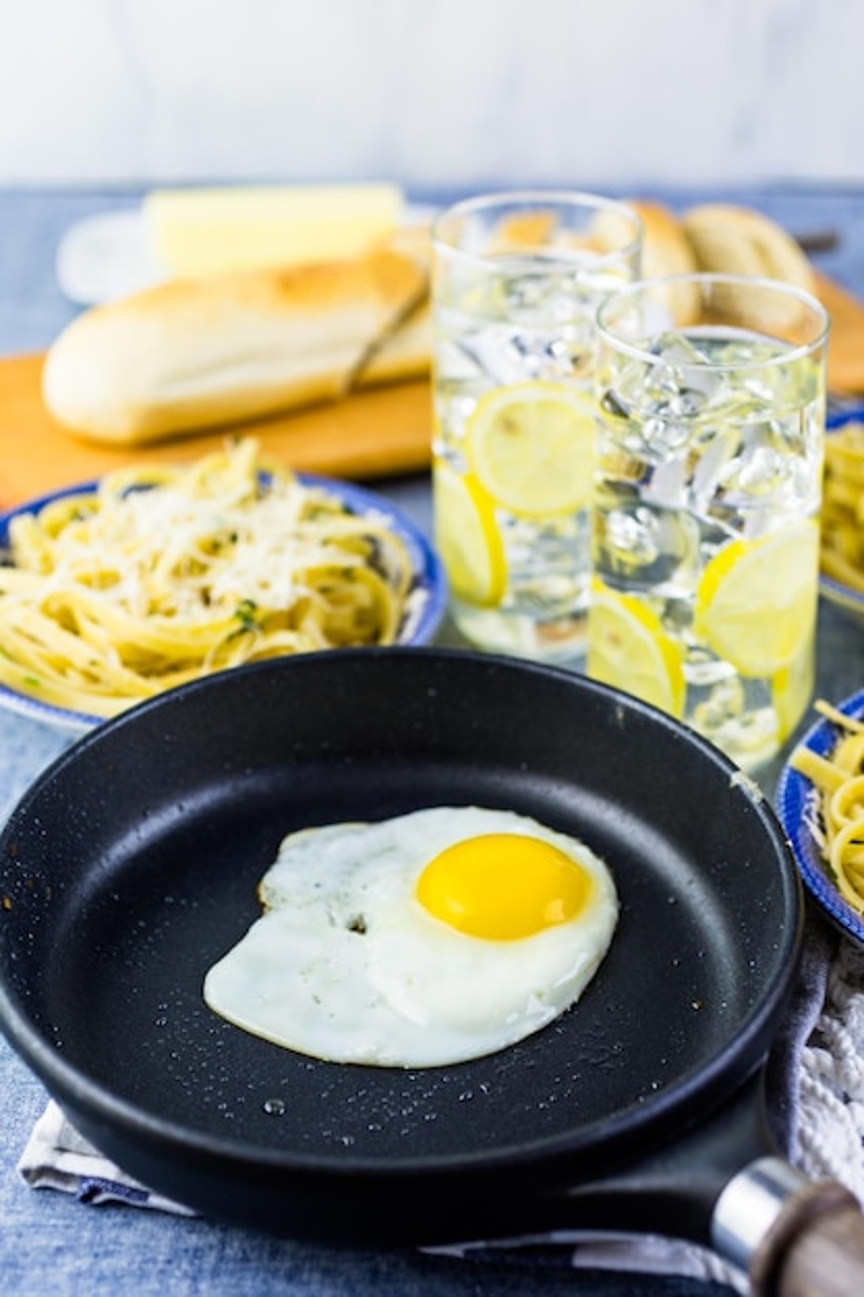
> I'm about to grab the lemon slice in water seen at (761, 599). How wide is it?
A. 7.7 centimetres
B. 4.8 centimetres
B
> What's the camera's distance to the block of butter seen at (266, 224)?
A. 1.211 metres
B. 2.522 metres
A
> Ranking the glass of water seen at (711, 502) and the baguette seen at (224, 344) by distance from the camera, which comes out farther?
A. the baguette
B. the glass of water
A
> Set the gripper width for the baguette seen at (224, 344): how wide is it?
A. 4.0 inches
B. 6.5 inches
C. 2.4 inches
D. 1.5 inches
C
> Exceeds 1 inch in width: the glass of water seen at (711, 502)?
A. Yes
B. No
A
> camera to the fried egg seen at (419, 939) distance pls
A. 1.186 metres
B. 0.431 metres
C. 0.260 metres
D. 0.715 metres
D
